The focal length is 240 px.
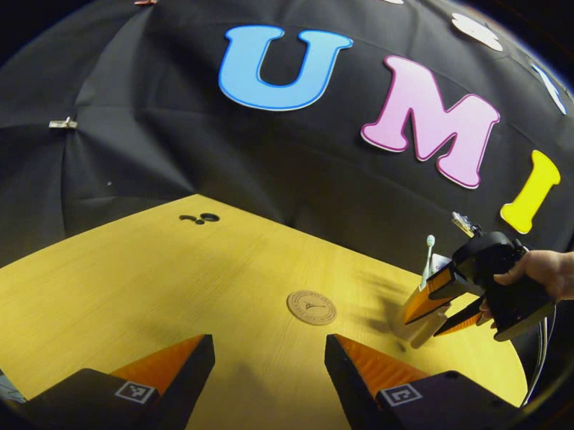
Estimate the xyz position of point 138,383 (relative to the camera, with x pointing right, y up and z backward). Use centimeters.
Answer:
(-6.7, -8.4, -6.0)

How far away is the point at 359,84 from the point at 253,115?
0.277 meters

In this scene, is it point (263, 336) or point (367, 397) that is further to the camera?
point (263, 336)

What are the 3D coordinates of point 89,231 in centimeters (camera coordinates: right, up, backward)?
(-38.4, -2.4, -33.1)

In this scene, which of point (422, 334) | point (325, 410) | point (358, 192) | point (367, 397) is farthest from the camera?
point (358, 192)

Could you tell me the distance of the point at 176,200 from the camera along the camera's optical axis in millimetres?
615

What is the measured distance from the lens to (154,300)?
0.836 ft

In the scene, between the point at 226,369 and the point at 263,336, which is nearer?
the point at 226,369

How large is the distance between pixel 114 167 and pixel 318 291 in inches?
26.98

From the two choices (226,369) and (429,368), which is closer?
(226,369)

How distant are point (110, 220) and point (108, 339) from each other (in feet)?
1.845

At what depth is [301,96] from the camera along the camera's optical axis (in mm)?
489

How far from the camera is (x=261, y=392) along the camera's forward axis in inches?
6.81

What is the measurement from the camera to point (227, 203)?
2.249 ft

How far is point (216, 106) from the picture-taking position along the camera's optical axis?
0.539m

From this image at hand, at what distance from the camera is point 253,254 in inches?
18.29

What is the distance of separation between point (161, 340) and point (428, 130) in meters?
0.693

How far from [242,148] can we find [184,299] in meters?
0.459

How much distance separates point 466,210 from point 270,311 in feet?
1.934

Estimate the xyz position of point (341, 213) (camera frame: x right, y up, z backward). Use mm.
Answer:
(147, 7, -618)

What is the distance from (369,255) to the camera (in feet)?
2.111

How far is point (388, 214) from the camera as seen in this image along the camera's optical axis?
58.2 centimetres

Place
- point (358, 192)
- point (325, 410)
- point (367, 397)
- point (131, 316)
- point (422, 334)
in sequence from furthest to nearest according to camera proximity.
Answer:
1. point (358, 192)
2. point (422, 334)
3. point (131, 316)
4. point (325, 410)
5. point (367, 397)
